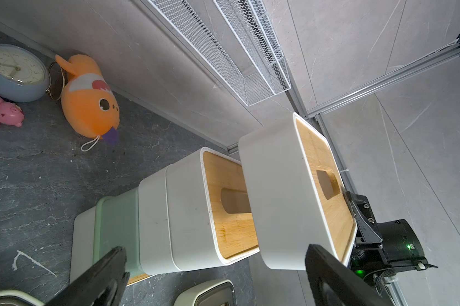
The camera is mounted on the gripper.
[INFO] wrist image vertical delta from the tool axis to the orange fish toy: up 1.3 centimetres
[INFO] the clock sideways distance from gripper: left 34.1 centimetres
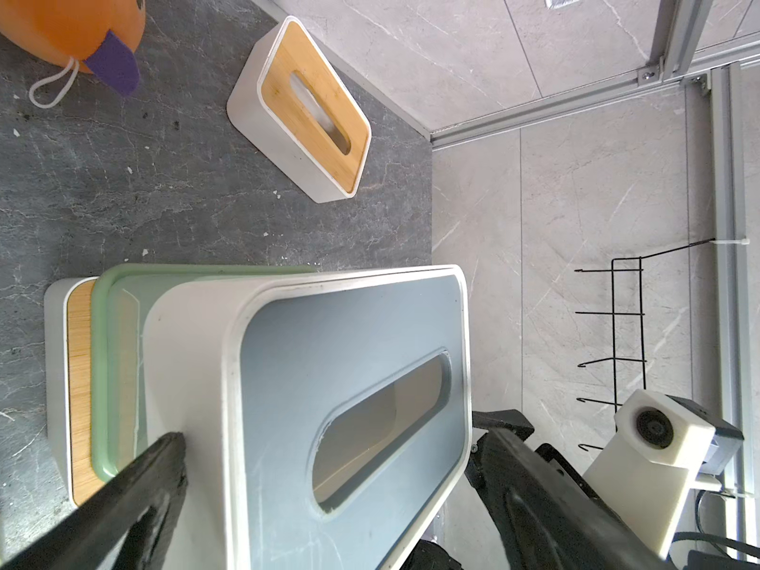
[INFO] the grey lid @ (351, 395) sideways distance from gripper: right 0.6 centimetres
